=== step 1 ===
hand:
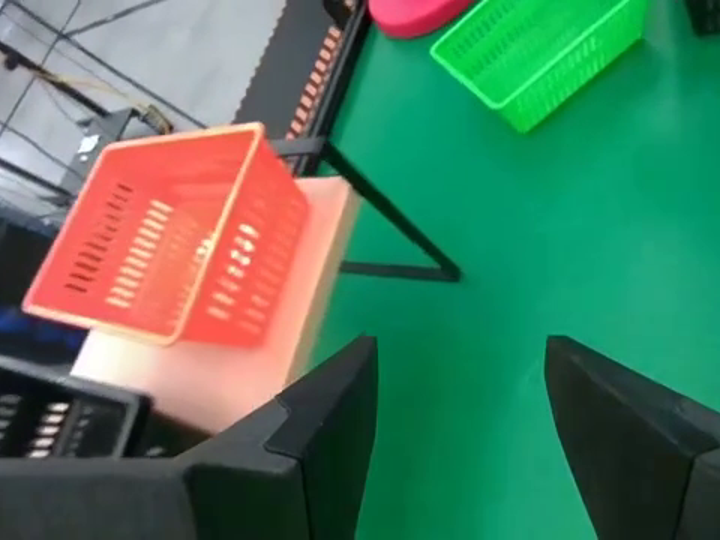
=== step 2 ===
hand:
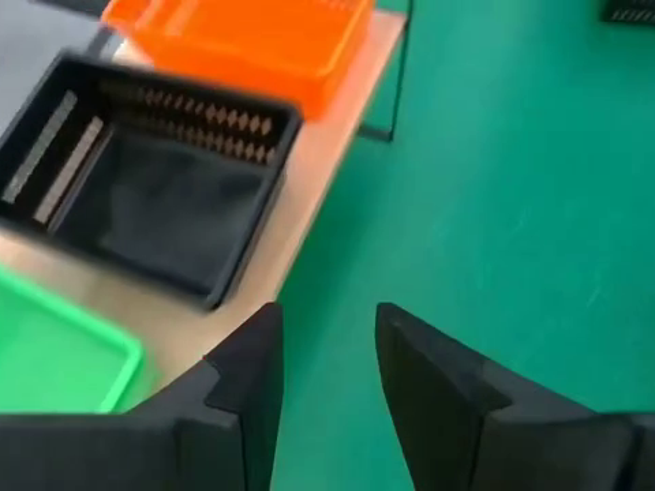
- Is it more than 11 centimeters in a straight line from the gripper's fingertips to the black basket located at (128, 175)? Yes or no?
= Yes
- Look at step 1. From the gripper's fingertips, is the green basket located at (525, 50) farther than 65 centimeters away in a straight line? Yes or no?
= No
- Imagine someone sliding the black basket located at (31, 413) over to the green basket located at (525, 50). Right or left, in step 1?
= right
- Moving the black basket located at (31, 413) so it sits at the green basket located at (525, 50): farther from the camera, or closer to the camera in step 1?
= farther
